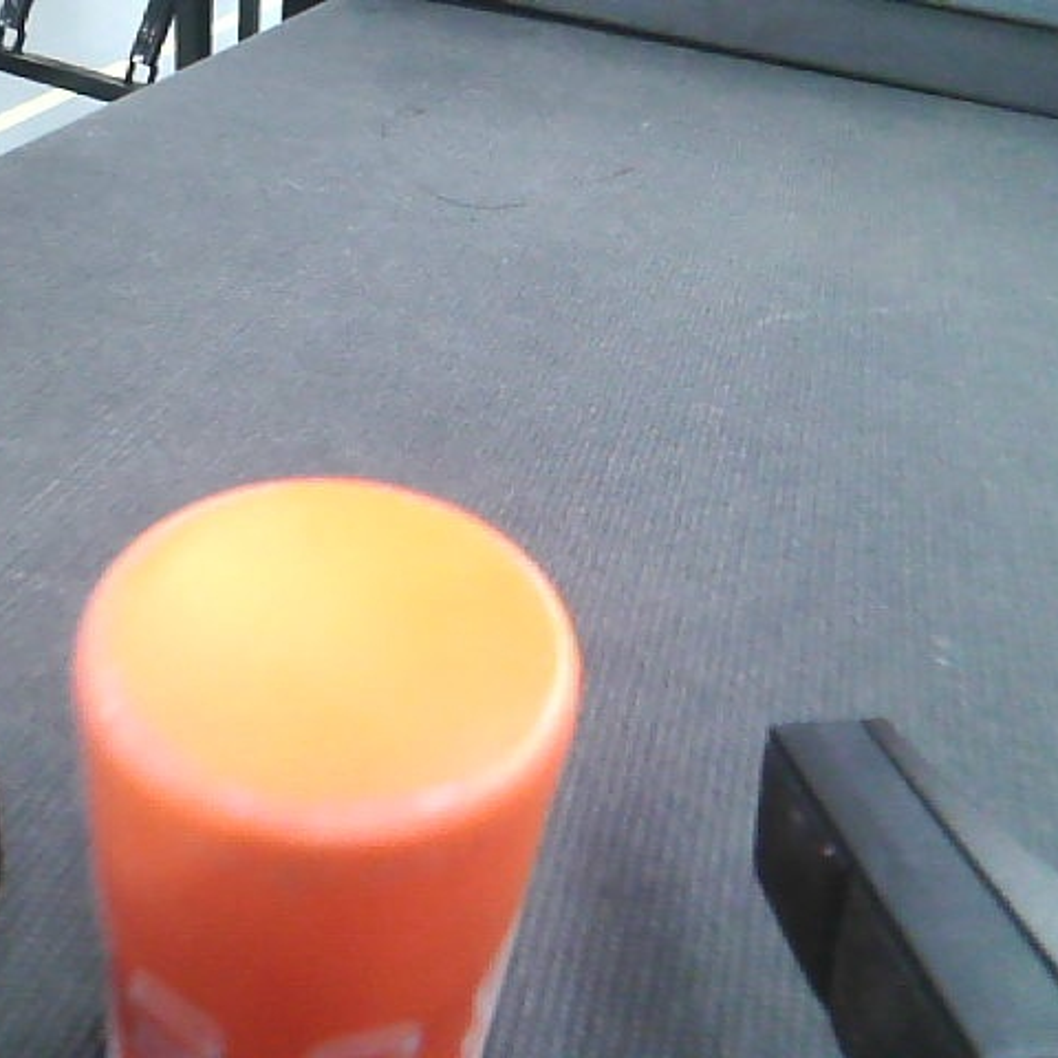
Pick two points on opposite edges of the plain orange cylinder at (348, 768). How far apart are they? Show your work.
Physical size ≈ 3.5 cm
Endpoints: (87, 768), (560, 768)
Size in the image = 560 − 87 = 473 px
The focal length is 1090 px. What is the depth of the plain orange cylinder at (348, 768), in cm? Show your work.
Distance from the camera = focal length × physical size / size in the image = 1090 × 3.5 / 473 = 8.1 cm
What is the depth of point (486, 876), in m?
0.079
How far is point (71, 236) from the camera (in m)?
0.294
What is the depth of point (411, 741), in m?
0.075
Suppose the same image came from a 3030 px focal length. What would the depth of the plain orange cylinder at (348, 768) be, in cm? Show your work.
Distance from the camera = focal length × physical size / size in the image = 3030 × 3.5 / 473 = 22.4 cm
